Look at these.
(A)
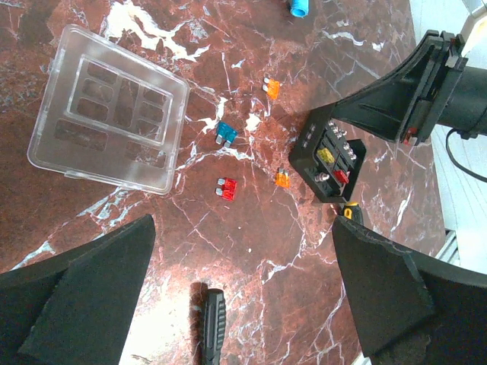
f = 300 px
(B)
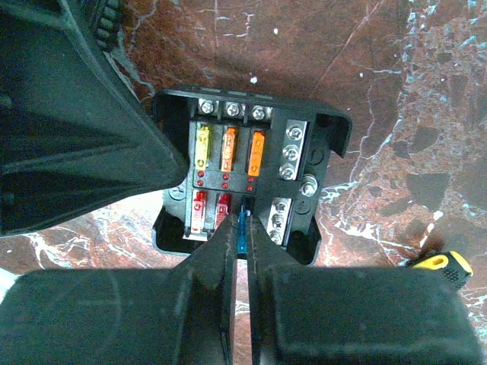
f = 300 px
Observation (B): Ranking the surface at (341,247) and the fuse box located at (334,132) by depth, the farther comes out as the surface at (341,247).
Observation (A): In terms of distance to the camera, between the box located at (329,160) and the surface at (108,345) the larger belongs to the box located at (329,160).
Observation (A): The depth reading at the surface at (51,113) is 16 cm.
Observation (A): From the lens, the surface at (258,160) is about 29 cm away.
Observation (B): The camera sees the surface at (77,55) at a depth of 9 cm.
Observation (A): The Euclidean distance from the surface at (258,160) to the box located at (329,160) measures 9 cm.
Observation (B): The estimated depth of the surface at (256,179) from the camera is 15 cm.
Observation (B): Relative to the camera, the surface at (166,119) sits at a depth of 14 cm.
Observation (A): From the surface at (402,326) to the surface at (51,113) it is 19 cm.
